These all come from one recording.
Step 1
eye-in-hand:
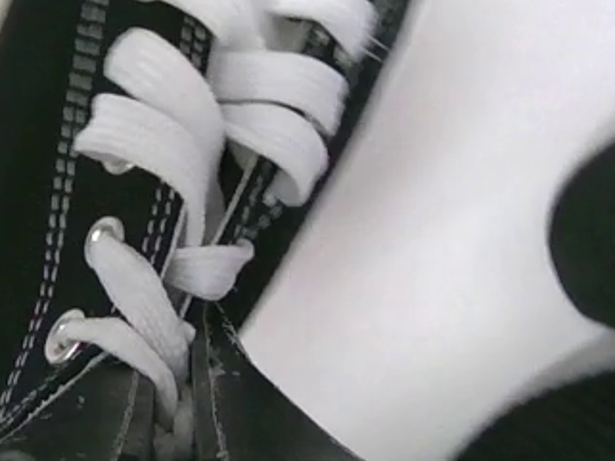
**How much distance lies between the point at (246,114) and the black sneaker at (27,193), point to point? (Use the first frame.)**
Roughly 42 mm in a straight line.

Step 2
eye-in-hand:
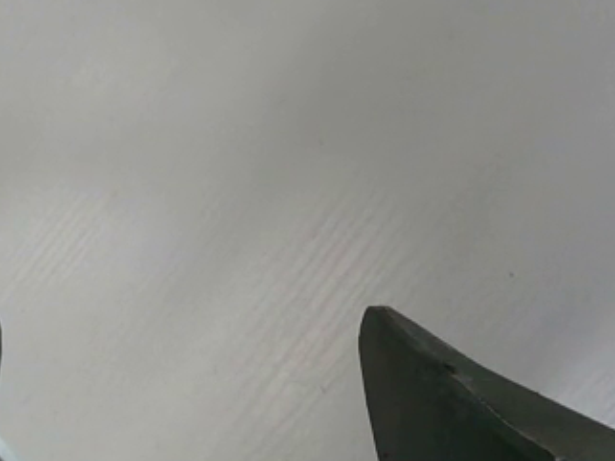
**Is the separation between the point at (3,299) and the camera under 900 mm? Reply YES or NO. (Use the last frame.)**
YES

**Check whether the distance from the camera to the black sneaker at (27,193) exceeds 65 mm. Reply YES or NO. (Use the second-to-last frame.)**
YES

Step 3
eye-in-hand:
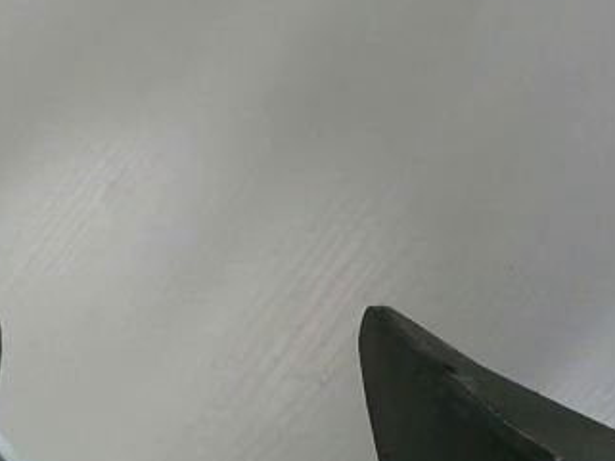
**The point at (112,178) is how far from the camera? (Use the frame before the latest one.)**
It's roughly 359 mm from the lens.

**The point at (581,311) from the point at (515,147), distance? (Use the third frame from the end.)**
Looks like 70 mm.

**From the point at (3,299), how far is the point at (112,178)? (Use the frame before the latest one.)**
About 85 mm apart.

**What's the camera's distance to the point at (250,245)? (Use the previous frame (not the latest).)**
Roughly 340 mm.

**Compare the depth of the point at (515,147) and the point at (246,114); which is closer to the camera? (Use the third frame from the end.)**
The point at (246,114) is in front.

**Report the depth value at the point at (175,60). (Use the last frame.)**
Looks like 355 mm.

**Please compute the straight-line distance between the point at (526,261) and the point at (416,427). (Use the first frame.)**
Approximately 75 mm.

